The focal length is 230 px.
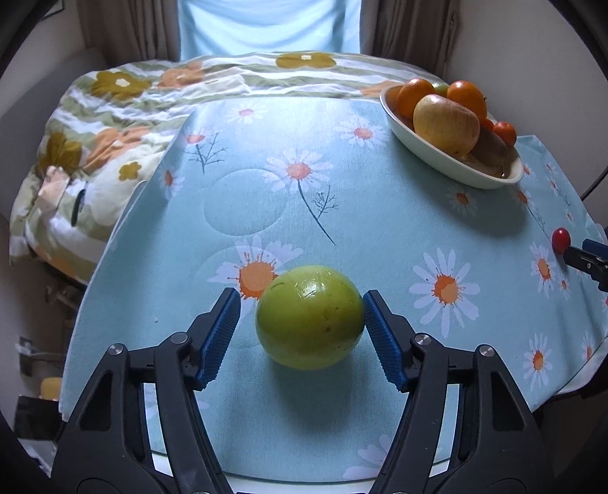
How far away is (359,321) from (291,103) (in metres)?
0.27

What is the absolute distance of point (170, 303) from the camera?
5.27 inches

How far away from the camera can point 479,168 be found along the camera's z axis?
207 mm

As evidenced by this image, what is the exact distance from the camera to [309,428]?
96 mm

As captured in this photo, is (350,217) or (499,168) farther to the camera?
(499,168)

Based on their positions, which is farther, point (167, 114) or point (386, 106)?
point (167, 114)

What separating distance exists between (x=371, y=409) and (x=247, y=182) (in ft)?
0.63

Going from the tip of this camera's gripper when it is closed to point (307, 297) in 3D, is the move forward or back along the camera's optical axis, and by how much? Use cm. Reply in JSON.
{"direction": "back", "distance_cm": 4.0}

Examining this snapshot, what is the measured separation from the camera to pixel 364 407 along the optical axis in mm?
102

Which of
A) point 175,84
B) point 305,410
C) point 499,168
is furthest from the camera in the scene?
point 175,84

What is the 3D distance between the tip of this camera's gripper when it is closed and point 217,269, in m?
0.06

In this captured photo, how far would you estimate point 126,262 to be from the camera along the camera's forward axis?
131mm

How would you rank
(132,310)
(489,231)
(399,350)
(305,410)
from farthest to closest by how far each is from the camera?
(489,231) > (132,310) > (305,410) > (399,350)

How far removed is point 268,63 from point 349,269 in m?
1.00

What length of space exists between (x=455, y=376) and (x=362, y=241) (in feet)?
0.38

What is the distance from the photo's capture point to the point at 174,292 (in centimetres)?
13.8

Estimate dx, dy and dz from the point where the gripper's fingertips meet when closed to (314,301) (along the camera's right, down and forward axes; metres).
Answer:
(0.005, -0.007, -0.041)

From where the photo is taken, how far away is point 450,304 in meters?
0.14

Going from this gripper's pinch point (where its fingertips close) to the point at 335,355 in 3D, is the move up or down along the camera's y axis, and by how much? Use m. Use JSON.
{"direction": "down", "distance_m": 0.019}

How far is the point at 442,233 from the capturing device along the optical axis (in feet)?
0.55

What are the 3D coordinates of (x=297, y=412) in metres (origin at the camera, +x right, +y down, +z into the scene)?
(-0.003, 0.100, 0.102)

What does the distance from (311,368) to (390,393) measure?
5.8cm

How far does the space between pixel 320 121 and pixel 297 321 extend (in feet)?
0.75

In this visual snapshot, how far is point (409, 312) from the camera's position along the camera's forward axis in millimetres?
134

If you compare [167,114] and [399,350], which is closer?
[399,350]

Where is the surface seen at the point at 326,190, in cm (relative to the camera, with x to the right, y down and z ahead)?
(2.0, -3.4, 18.8)

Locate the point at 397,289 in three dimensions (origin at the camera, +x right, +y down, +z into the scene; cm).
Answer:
(6.2, 3.8, 14.3)
